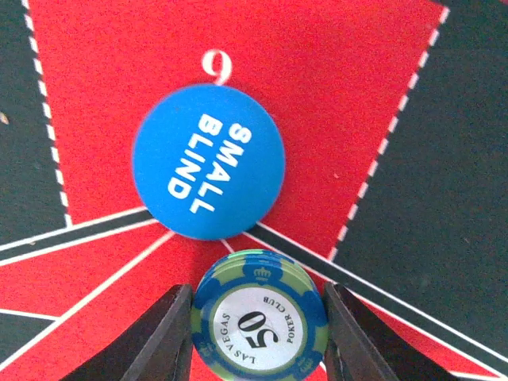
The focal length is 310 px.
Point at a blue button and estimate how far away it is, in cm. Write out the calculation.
Location: (209, 163)
Opposite edges: (200, 239), (216, 86)
Size in the image = sqrt((216 - 200)^2 + (239 - 86)^2) = 154 px
Real size ≈ 4.8 cm
Distance from the camera = focal length * real size / size in the image = 310 * 4.8 / 154 = 9.7 cm
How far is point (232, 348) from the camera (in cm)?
8.8
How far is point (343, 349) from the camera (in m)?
0.074
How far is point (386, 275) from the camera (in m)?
0.098
